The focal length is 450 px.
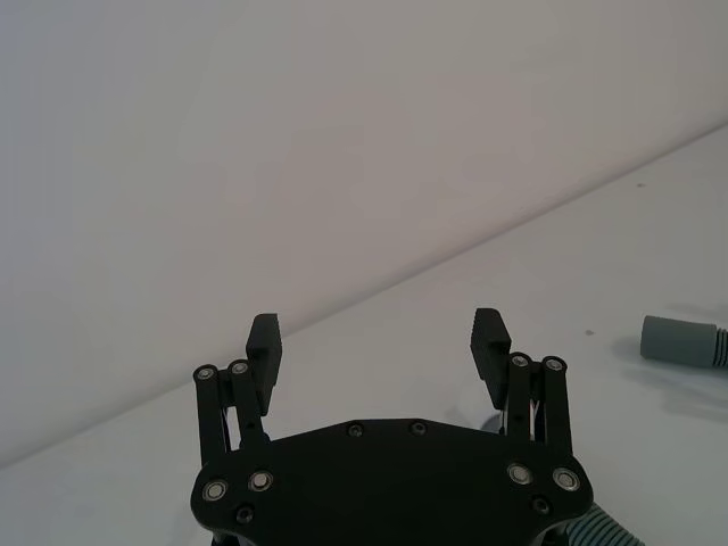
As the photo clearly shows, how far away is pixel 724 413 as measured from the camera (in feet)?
0.887

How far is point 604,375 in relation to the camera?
0.303m

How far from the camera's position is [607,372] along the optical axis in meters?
0.306

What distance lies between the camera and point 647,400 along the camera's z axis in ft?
0.927

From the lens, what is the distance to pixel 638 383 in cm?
29.5

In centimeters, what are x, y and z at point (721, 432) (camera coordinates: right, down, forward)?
(21.0, 9.3, 25.9)

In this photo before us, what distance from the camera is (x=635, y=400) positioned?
0.283 metres

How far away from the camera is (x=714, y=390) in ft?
0.933

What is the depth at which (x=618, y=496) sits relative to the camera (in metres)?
0.230

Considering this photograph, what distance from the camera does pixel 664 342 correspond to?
30.0 cm
